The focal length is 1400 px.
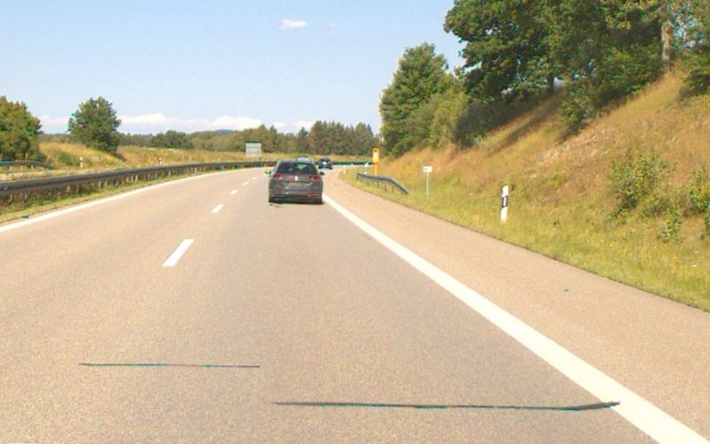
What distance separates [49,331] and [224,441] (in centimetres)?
451

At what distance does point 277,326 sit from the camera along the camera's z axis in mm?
12398

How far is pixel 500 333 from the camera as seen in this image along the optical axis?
12.6 metres

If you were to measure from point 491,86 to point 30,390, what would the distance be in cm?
7109

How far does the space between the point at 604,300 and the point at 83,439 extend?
30.7ft

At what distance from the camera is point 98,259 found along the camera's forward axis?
63.6 ft

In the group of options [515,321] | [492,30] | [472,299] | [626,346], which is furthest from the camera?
[492,30]

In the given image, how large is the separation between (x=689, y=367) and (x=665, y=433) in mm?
2735

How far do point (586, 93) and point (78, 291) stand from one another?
43442 mm

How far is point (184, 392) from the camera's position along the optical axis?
898 centimetres

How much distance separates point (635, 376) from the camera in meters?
10.2

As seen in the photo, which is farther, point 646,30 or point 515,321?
point 646,30

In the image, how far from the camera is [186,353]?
10.7 meters

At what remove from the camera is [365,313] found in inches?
542

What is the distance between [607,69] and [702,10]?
12.2 m

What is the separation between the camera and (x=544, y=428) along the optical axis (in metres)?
8.09

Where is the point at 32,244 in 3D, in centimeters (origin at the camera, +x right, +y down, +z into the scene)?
(-509, 33, 2204)

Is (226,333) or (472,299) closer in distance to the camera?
(226,333)

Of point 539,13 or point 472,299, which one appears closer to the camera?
point 472,299

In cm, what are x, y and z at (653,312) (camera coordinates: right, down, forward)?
(306, 88, 1467)

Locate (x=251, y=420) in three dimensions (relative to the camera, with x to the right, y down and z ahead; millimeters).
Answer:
(-603, 1095, 8226)

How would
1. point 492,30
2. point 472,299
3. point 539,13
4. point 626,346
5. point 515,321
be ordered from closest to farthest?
point 626,346, point 515,321, point 472,299, point 539,13, point 492,30

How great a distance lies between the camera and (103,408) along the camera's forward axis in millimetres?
8351
